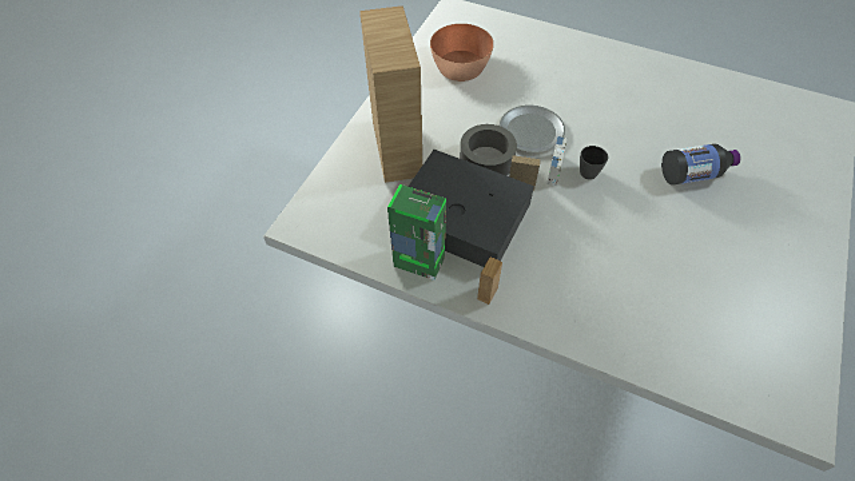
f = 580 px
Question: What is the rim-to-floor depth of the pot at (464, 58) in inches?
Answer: about 2.3 inches

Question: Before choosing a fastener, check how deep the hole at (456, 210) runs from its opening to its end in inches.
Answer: about 0.2 inches

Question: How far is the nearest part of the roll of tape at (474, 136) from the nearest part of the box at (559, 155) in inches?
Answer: about 2.7 inches

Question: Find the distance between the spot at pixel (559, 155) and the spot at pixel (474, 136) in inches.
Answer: about 6.5 inches

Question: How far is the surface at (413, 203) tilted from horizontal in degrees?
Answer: about 0 degrees

